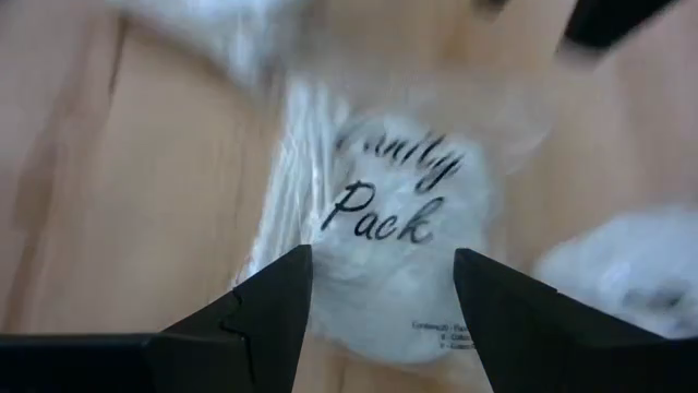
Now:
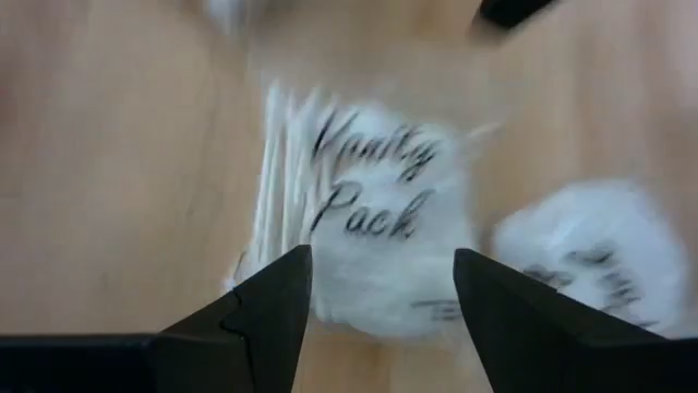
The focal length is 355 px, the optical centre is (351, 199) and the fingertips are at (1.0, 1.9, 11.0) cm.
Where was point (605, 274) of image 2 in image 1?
[678, 319]
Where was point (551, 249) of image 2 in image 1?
[606, 287]
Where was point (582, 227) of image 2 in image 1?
[641, 264]
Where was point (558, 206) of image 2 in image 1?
[609, 237]
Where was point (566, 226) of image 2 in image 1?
[621, 261]
